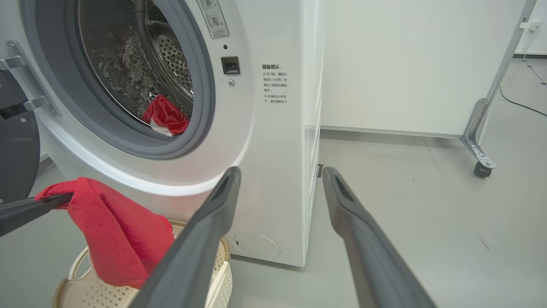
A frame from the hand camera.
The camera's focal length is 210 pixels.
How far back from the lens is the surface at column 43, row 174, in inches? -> 33.7 inches
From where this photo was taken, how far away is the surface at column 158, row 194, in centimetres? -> 40.2 centimetres
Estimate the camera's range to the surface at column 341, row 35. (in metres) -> 0.667 metres
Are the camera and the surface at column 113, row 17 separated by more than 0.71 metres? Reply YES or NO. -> NO
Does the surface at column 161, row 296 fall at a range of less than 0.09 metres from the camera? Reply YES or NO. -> YES
